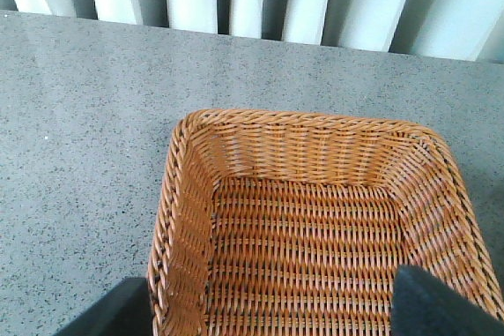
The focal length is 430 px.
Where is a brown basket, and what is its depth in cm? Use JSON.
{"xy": [292, 212], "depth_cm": 39.4}
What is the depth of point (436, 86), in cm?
55.8
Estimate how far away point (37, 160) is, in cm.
40.8
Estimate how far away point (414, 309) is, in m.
0.098
